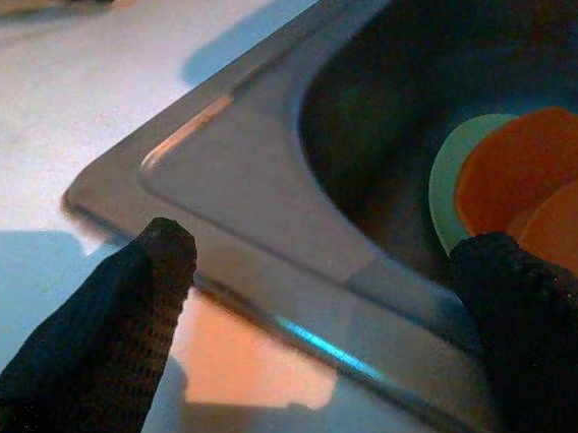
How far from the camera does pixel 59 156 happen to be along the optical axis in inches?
6.54

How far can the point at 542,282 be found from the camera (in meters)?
0.071

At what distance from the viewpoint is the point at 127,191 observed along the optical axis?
0.454 feet

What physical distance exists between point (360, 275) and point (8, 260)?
0.112 metres

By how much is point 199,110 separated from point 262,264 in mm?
82

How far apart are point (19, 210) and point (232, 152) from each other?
79mm

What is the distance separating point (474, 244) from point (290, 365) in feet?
0.164

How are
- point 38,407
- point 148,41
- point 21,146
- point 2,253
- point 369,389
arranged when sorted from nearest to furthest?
point 38,407
point 369,389
point 2,253
point 21,146
point 148,41

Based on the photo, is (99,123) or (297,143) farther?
(99,123)

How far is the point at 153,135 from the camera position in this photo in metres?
0.157

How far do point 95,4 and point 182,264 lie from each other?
0.852 feet

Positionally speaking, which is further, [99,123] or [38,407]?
[99,123]

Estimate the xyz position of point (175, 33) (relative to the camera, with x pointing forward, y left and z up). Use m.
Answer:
(0.229, 0.063, 0.101)

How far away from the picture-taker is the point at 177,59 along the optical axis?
0.206 m

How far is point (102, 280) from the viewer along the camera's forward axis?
73mm

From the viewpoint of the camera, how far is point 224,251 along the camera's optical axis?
0.115m

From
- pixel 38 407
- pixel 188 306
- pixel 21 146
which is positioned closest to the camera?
pixel 38 407

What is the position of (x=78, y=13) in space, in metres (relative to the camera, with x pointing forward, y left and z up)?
(0.269, 0.136, 0.131)

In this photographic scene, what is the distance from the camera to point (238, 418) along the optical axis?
0.304 ft

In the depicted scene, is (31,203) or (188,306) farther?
(31,203)

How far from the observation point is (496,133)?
0.791 feet

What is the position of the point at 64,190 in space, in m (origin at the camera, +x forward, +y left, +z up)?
(0.150, 0.081, 0.009)

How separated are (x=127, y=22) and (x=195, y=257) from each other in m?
0.203
